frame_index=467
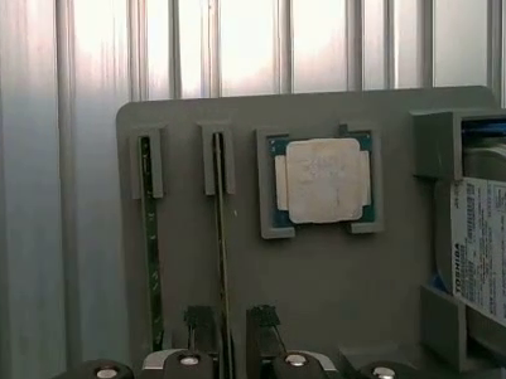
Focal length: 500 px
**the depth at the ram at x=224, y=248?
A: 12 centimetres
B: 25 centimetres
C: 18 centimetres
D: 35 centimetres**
B

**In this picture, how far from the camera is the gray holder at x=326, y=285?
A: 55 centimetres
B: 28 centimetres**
B

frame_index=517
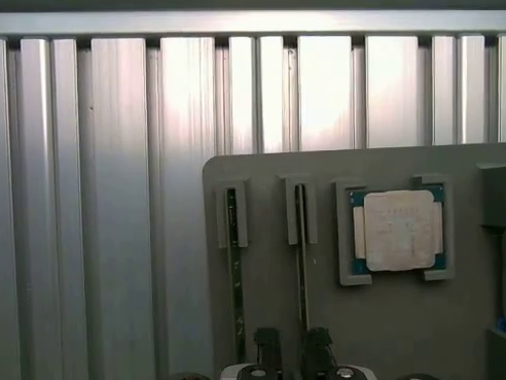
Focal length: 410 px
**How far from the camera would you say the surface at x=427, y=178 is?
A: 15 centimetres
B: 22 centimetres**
B

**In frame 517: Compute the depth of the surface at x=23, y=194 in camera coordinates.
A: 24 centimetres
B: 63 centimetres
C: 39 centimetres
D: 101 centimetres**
A

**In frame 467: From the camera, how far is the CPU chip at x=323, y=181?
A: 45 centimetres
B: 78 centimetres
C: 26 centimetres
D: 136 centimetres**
C

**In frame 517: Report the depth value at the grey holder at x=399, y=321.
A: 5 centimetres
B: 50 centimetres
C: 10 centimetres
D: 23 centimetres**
D

